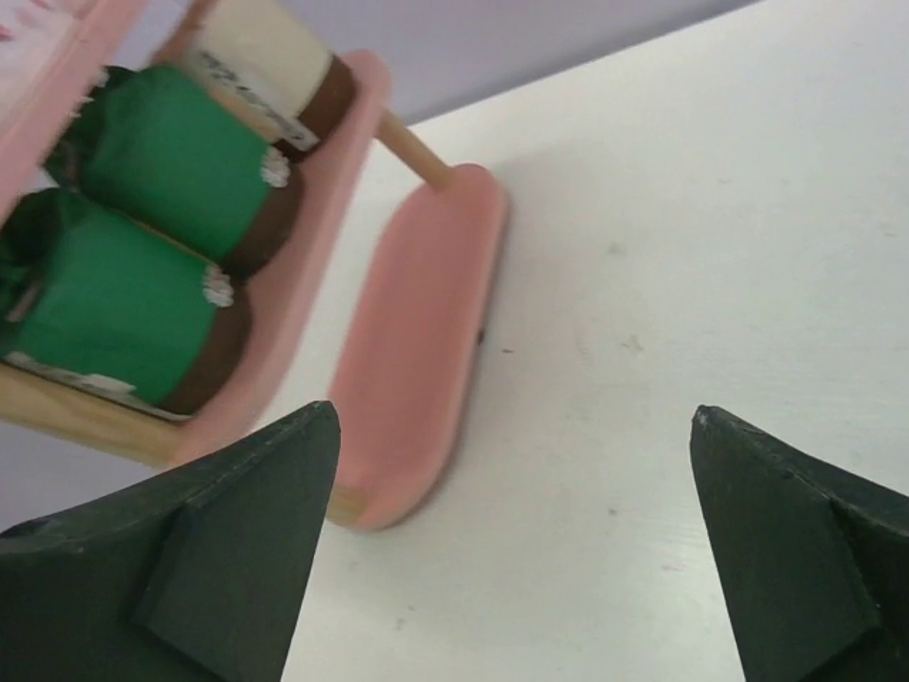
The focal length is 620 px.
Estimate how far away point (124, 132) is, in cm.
37.6
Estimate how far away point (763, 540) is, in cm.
10.4
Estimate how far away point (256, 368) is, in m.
0.397
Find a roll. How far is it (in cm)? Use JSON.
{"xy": [105, 309], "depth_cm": 35.4}
